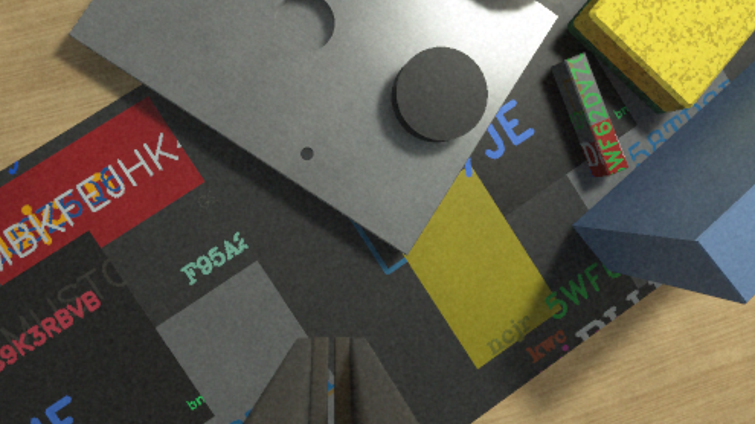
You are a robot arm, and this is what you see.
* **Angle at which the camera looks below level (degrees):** 80°
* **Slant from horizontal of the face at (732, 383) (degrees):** 0°
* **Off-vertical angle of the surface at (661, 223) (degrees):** 0°
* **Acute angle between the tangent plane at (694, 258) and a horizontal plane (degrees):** 90°
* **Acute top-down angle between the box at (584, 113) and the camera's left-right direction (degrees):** 68°
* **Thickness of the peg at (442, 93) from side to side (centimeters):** 4.5 cm
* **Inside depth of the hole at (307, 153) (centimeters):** 0.7 cm
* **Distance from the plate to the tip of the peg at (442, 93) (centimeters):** 1.2 cm
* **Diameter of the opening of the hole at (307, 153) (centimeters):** 0.6 cm
